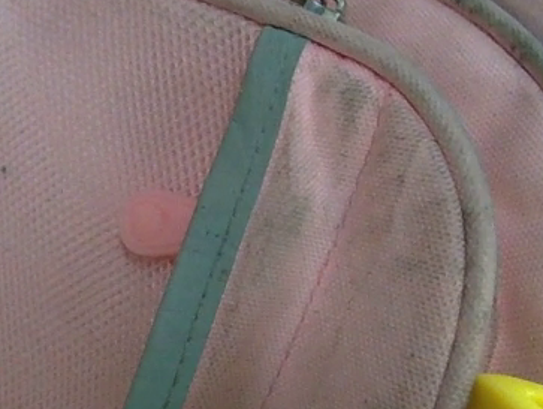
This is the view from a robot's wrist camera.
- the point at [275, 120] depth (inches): 4
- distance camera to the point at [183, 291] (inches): 4
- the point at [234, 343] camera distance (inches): 4
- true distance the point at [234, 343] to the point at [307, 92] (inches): 2
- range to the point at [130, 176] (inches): 5
